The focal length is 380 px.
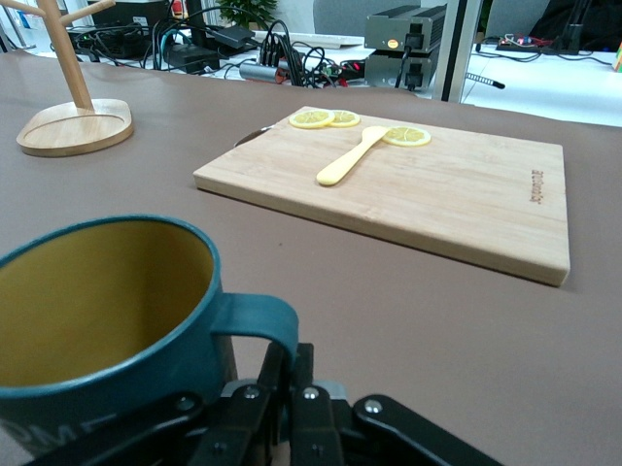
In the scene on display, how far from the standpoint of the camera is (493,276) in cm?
27.0

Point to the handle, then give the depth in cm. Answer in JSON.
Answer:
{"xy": [263, 315], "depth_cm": 12.9}

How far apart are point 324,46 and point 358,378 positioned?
44.15 inches

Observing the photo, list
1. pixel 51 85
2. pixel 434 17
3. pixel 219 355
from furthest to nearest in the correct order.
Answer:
pixel 51 85, pixel 434 17, pixel 219 355

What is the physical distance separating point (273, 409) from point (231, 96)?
0.625m

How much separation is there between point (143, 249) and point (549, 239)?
0.276m

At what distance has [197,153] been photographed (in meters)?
0.454

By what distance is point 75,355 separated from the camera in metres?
0.158

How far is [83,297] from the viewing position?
15.8 centimetres

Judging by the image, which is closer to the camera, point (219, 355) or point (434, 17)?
point (219, 355)

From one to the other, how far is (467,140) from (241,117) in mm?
316

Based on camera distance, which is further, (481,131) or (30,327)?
(481,131)

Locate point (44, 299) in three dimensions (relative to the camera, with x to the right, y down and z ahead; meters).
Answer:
(-0.107, 0.025, 0.148)

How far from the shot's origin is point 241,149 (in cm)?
42.1

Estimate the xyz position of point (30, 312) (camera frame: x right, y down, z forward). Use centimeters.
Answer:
(-10.9, 2.9, 14.4)

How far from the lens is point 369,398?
4.48 inches

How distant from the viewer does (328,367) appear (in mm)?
210

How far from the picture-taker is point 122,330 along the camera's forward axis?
173 millimetres

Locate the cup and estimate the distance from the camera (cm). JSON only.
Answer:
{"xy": [108, 311], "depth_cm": 16.6}
